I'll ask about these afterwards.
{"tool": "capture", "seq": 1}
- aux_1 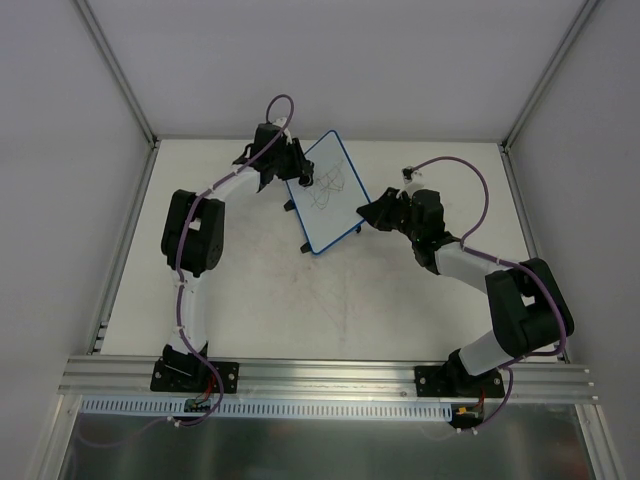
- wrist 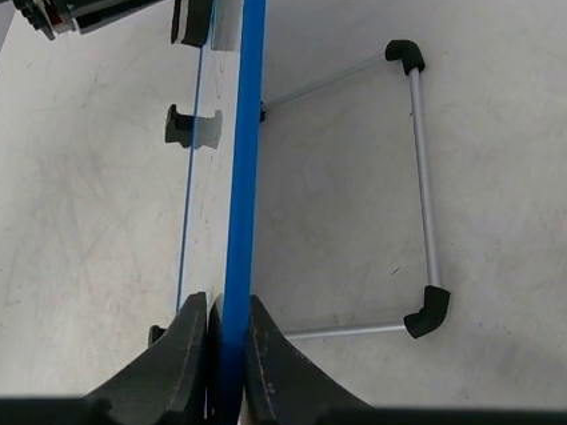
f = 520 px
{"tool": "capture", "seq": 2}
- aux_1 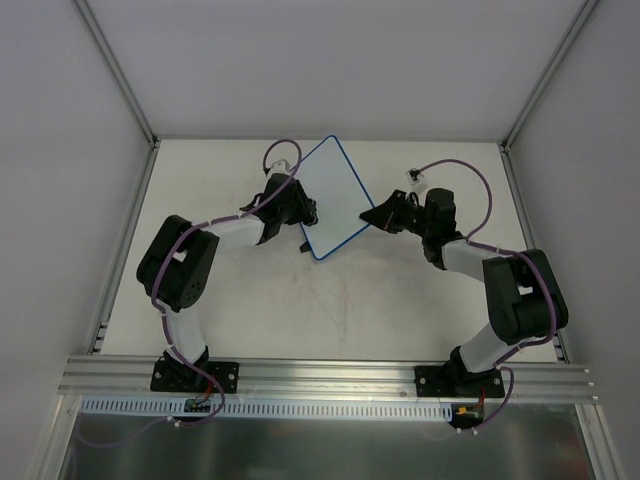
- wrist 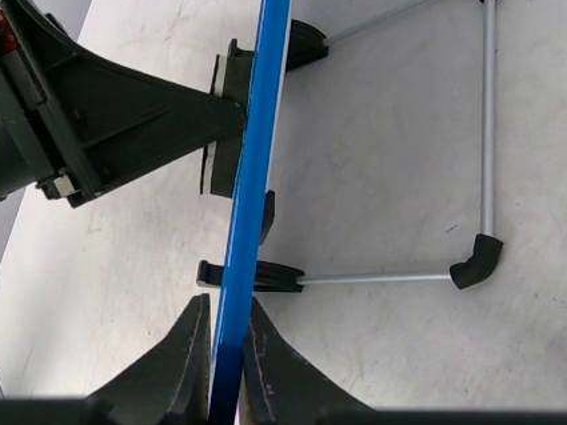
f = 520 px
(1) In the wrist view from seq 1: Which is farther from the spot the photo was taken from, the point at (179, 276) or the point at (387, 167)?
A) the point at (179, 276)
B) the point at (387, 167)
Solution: A)
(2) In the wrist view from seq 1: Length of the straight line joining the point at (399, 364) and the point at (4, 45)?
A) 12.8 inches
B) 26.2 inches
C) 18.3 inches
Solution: B)
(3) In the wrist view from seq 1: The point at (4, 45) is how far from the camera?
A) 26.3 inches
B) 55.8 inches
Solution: A)
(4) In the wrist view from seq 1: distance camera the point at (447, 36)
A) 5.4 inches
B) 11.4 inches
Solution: B)
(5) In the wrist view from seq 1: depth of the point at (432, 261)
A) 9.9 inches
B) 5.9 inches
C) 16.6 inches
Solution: A)
